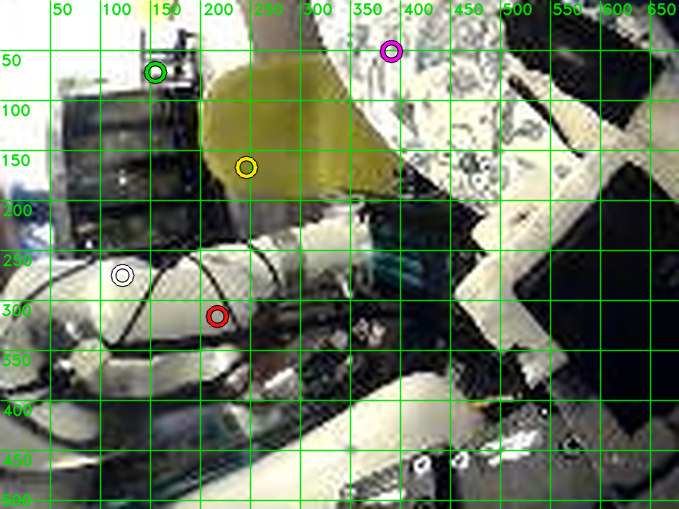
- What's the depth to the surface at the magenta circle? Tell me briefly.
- The camera is 33.2 centimetres from the surface at the magenta circle.
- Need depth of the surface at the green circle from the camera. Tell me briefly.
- 333.6 centimetres or so.
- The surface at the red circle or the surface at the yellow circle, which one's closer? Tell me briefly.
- The surface at the red circle, by the look of it.
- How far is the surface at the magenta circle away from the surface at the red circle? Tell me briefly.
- Straight line: 39.0 centimetres.
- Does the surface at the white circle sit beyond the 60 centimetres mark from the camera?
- no
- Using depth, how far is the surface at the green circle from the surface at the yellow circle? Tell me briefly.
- Around 375.5 centimetres.
